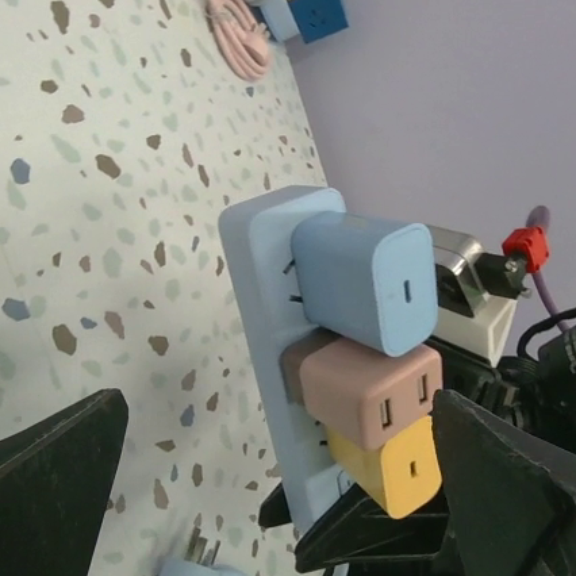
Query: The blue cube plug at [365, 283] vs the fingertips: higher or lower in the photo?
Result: Higher
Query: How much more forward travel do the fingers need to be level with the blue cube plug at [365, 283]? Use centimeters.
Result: 3.5 centimeters
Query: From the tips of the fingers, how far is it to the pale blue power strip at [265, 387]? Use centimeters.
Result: 6.5 centimeters
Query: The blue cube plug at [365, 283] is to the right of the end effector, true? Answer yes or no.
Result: Yes
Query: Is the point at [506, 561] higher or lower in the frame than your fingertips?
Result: Lower
